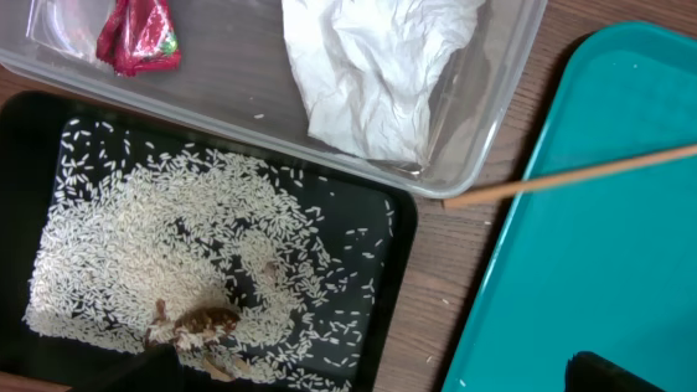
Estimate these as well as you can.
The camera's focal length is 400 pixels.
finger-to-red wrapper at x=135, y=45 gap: 27.2 centimeters
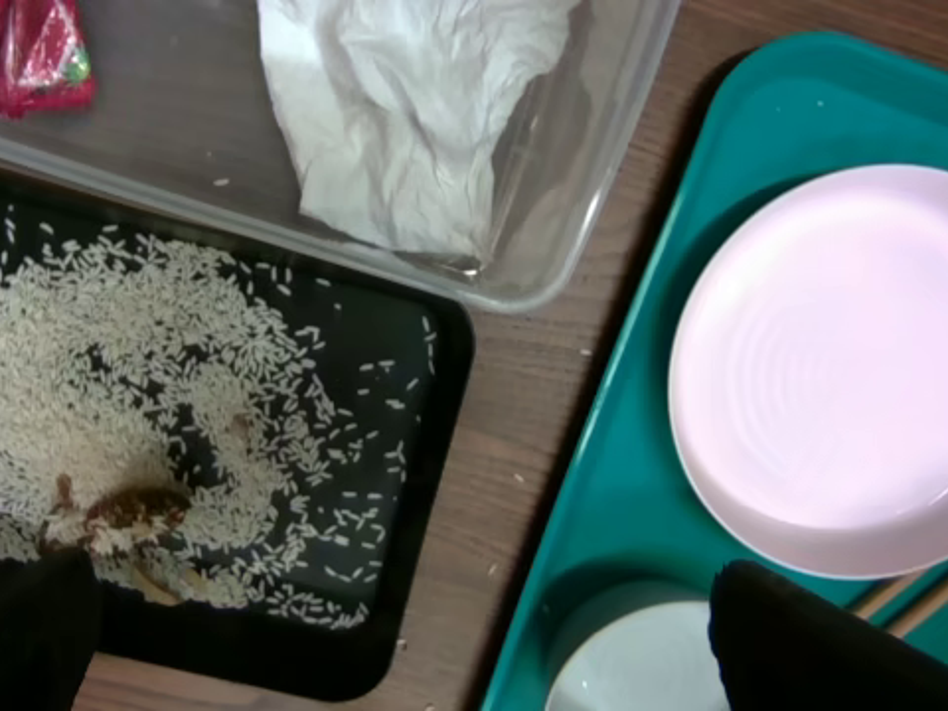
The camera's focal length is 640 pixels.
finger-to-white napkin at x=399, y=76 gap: 21.7 centimeters
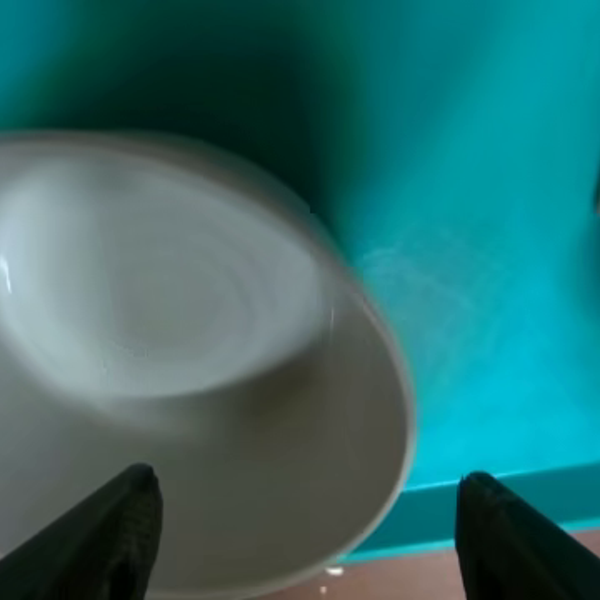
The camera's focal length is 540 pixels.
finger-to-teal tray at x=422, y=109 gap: 8.5 centimeters
